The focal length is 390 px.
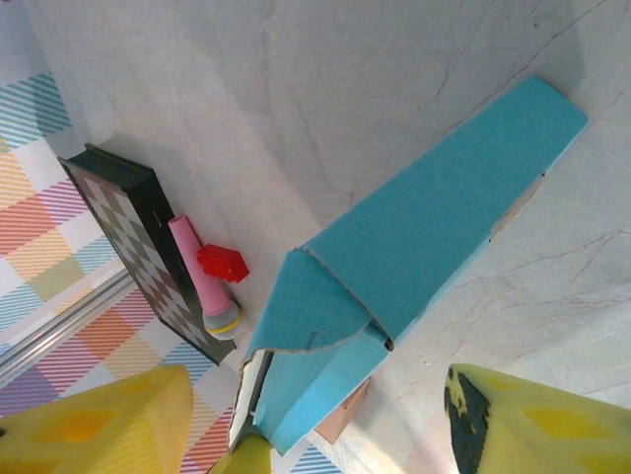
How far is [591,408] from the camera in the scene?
0.222ft

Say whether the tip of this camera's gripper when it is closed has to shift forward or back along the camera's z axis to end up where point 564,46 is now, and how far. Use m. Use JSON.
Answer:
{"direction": "forward", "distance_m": 0.047}

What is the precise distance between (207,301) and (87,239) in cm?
39.1

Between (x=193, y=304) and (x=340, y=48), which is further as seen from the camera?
(x=193, y=304)

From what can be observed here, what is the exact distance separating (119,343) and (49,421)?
87.0cm

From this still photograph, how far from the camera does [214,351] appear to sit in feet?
2.038

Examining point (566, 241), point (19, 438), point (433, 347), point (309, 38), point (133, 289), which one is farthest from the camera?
point (133, 289)

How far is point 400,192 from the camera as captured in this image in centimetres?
10.9

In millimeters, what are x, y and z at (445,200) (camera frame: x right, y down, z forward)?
(38, -11, 110)

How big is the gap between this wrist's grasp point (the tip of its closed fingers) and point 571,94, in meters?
0.144

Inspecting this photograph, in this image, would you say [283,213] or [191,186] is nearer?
[283,213]

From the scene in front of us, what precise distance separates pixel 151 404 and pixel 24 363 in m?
0.908

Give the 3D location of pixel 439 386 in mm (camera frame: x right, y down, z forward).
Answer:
(110, 127, 330)

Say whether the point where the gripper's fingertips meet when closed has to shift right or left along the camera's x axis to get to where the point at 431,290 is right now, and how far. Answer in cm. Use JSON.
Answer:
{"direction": "right", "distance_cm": 2.8}

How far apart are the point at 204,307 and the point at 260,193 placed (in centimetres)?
23.5

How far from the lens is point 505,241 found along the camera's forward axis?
0.204m

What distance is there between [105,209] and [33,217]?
7.39 inches

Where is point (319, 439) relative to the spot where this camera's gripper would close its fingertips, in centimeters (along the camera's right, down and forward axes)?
(1.5, 32.5, 59.7)

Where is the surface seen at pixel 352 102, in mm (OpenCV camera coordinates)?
(23, -75, 214)

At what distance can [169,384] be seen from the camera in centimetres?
8.1

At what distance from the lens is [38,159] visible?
1.829ft

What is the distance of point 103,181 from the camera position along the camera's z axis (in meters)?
0.458

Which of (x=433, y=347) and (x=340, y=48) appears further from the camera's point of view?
(x=433, y=347)

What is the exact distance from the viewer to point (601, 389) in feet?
0.725

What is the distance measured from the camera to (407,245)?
9.9cm

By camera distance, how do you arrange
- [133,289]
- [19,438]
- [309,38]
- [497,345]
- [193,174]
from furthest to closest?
[133,289] → [193,174] → [497,345] → [309,38] → [19,438]

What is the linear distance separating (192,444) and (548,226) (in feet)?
2.542
